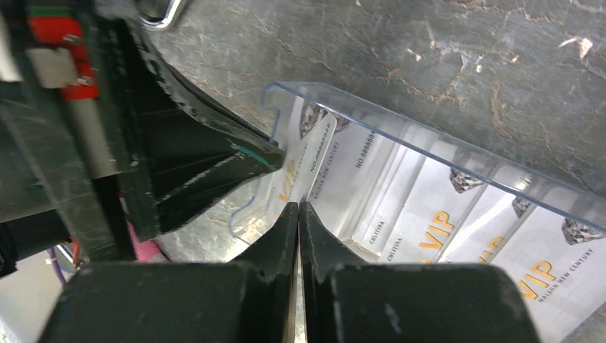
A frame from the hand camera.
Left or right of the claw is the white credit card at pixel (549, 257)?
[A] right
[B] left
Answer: A
